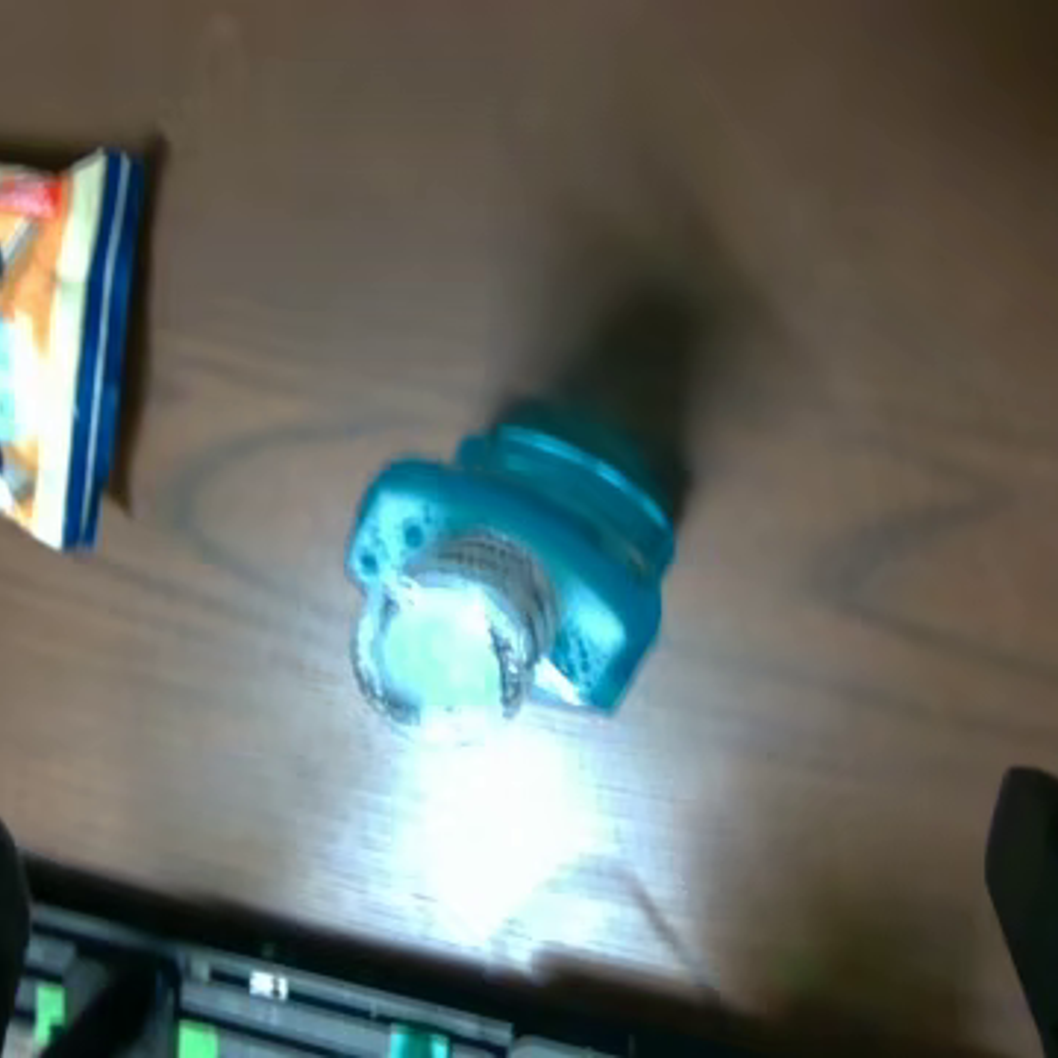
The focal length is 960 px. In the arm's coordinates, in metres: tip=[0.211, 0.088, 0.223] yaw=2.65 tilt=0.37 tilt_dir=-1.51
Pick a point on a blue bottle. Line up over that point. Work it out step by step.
Blue bottle: pixel (515, 539)
Going straight down, the gripper lands at: (577, 642)
Offset right in the picture ≈ -0.012 m
Offset up in the picture ≈ 0.022 m
Picture right, in the arm's axes = (cos(yaw), sin(yaw)) = (cos(2.65), sin(2.65)) = (-0.882, 0.472)
Picture up, in the arm's axes = (-sin(yaw), cos(yaw)) = (-0.472, -0.882)
Move = offset right × picture right + offset up × picture up = -0.012 × (-0.882, 0.472) + 0.022 × (-0.472, -0.882) = (0.000, -0.025) m
New position = tip + move = (0.211, 0.088) + (0.000, -0.025) = (0.211, 0.063) m
Length of the move = √(0.000² + (-0.025)²) = 0.025 m
Lined up already (within 0.02 m)? 0.025 ≥ 0.02, so no
